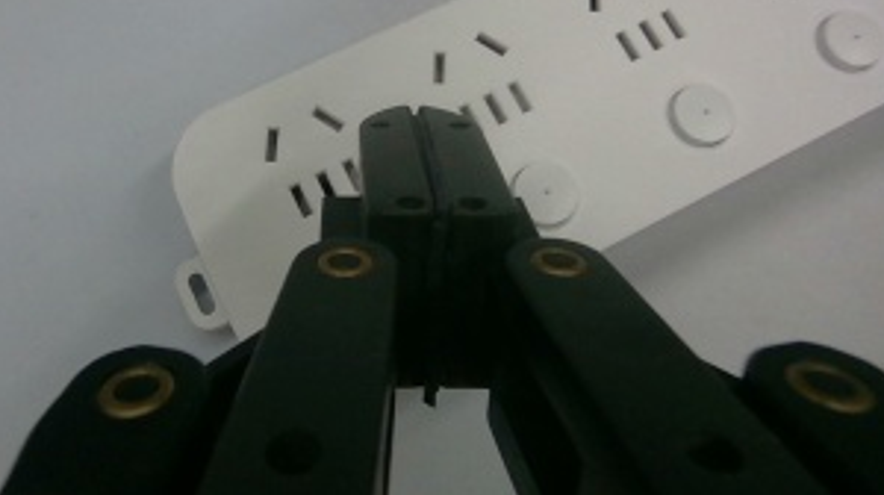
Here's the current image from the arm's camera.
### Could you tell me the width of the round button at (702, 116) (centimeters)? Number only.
1.4

